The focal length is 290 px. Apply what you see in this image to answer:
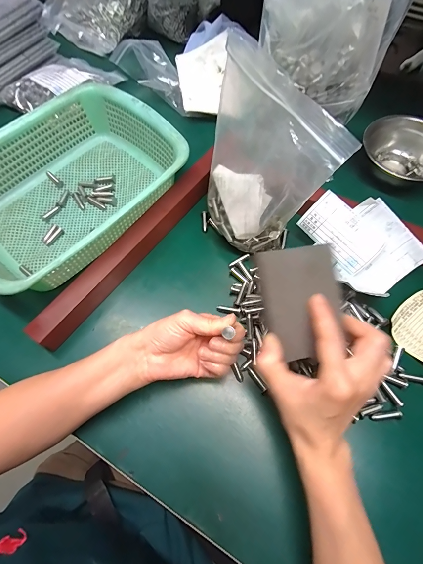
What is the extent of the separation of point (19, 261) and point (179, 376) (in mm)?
275

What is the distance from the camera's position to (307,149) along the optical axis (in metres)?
0.234

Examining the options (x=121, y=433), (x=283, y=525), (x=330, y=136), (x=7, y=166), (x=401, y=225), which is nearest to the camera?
(x=330, y=136)

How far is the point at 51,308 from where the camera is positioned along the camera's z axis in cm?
32.2

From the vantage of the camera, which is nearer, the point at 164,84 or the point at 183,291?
the point at 183,291

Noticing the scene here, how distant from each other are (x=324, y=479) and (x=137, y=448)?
18.2 cm

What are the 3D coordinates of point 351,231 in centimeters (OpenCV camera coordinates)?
(17.6, -6.3, 36.0)

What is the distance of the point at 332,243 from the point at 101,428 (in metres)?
0.346

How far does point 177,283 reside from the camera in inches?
15.49

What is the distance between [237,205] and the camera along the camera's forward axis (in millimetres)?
340

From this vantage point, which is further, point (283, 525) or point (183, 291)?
point (183, 291)

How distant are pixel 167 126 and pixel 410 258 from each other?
358mm

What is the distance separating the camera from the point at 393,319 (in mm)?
347

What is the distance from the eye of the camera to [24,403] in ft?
0.888

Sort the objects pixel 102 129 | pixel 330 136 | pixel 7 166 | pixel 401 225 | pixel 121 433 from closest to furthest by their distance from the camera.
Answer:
pixel 330 136 < pixel 121 433 < pixel 401 225 < pixel 7 166 < pixel 102 129

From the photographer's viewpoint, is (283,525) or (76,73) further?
(76,73)

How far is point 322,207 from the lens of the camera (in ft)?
1.195

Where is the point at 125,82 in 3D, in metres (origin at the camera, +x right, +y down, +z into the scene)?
(-0.163, -0.376, 0.540)

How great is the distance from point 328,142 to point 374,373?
18.6 centimetres

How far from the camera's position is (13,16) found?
0.478 meters

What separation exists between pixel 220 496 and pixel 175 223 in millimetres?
330

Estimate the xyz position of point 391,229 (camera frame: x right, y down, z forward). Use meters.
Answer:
(0.228, -0.066, 0.365)

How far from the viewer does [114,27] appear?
567 mm
